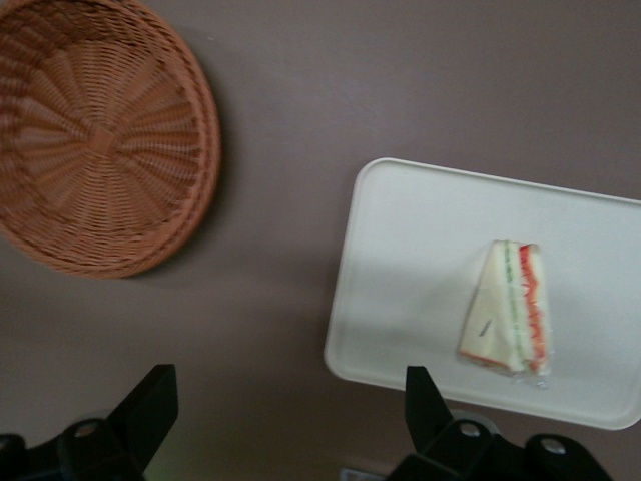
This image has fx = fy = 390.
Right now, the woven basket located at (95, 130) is 41 cm from the gripper tips.
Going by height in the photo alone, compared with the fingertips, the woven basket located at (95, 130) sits higher.
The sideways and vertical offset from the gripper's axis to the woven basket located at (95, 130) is 24 cm left and 13 cm up.
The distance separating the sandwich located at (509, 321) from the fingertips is 28 cm.
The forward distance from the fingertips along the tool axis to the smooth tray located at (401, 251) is 28 cm.
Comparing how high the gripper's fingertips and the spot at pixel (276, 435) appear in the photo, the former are higher.
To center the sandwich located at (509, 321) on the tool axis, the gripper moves 19 cm right and 5 cm down.
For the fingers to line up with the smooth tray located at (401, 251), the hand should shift 10 cm right.
